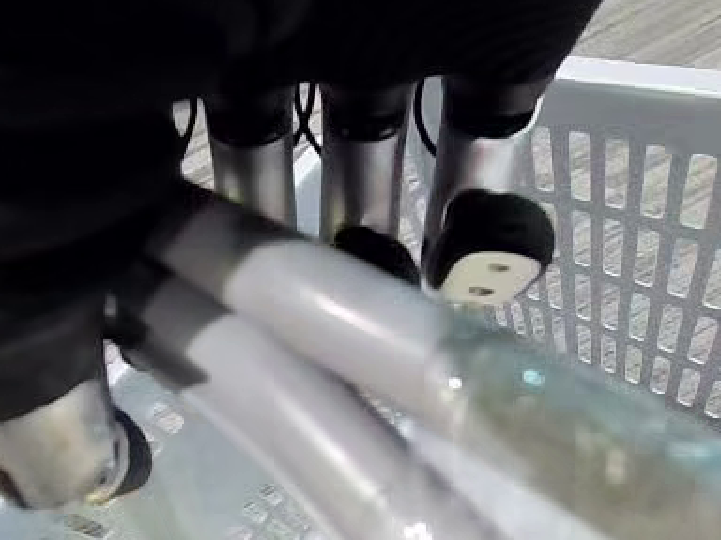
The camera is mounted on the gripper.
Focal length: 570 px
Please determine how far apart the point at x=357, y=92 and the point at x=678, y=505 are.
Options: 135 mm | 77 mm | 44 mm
77 mm

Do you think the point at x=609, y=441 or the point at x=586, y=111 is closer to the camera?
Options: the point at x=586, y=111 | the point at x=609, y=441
the point at x=609, y=441

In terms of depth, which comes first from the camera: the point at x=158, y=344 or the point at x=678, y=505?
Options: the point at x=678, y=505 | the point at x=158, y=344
the point at x=678, y=505

